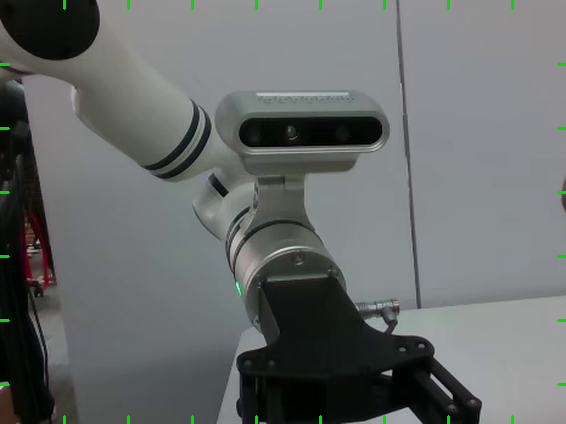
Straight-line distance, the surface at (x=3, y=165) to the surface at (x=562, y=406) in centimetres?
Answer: Straight line: 73.2 centimeters.
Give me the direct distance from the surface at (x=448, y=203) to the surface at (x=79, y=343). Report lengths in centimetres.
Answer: Straight line: 44.6 centimeters.
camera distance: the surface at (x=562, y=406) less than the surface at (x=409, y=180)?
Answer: Yes
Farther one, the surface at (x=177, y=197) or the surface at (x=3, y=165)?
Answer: The surface at (x=3, y=165) is further.
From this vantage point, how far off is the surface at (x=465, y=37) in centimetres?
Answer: The camera is 78.4 centimeters from the surface at (x=465, y=37).
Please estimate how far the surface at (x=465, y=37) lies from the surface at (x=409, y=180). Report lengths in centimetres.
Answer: Roughly 16.1 centimeters in a straight line.
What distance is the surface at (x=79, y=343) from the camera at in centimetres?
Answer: About 84.7 centimeters from the camera.
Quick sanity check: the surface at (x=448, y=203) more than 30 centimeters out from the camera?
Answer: Yes
